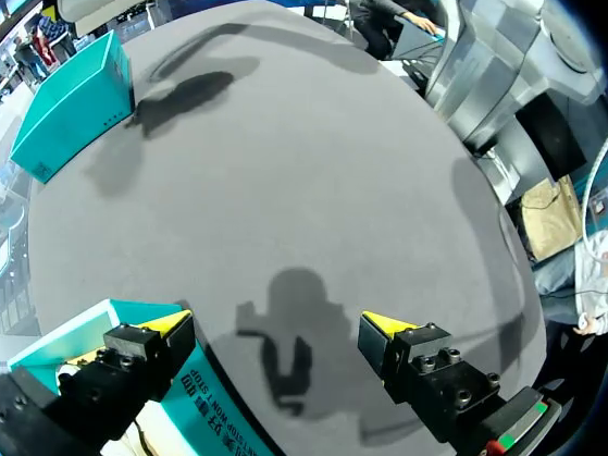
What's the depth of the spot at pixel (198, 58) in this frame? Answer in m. 0.416 m
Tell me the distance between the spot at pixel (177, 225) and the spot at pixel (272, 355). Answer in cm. 21.2 cm
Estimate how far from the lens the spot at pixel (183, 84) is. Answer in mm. 378 mm
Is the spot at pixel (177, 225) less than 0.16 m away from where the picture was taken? Nope
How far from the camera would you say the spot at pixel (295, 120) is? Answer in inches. 14.3 in
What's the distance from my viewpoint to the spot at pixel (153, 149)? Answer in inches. 12.5 in
